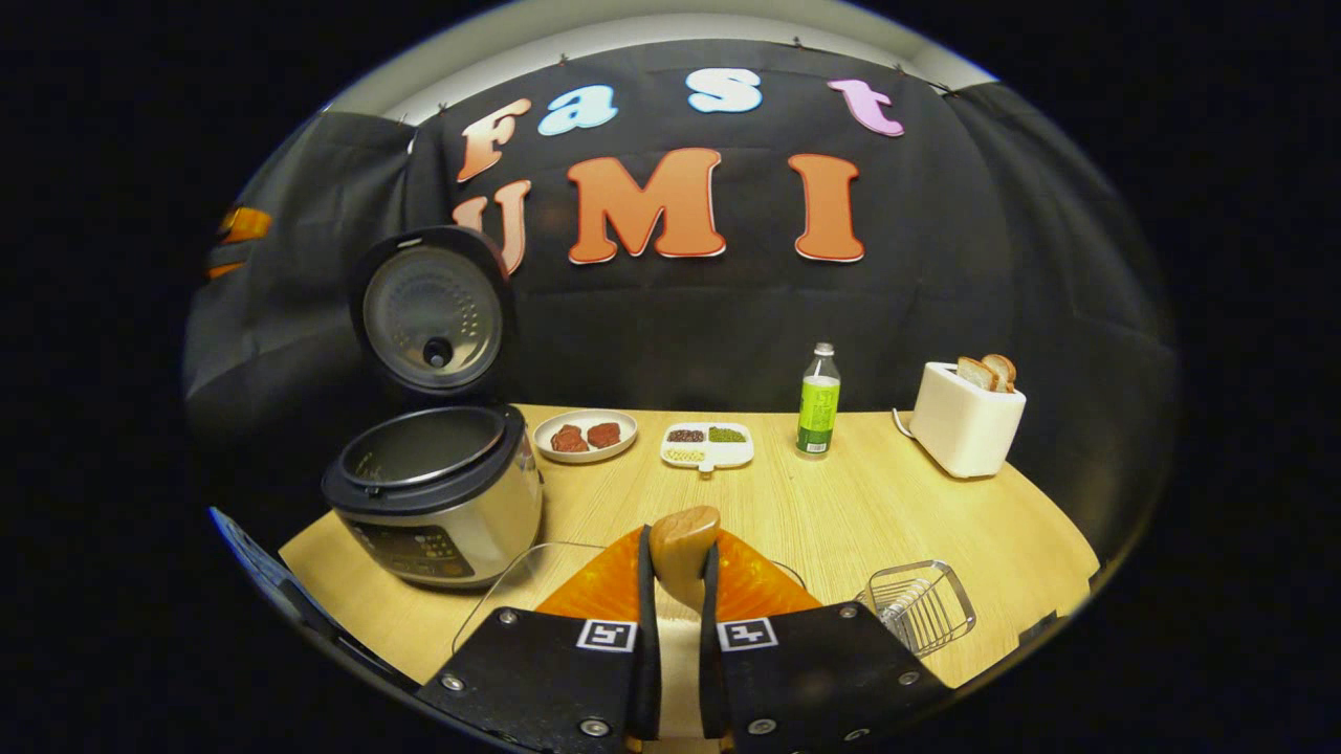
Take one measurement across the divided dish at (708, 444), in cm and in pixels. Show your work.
Real span ≈ 16.2 cm
Edges: (660, 447), (753, 447)
Span in pixels = 753 - 660 = 93 px
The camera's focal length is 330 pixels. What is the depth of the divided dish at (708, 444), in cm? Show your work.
Depth = focal length * real span / span in pixels = 330 * 16.2 / 93 = 57.5 cm
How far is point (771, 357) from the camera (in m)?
0.721
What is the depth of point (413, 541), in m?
0.191
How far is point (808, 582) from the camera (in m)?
0.258
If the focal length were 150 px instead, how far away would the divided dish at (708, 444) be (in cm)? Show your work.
Depth = focal length * real span / span in pixels = 150 * 16.2 / 93 = 26.1 cm
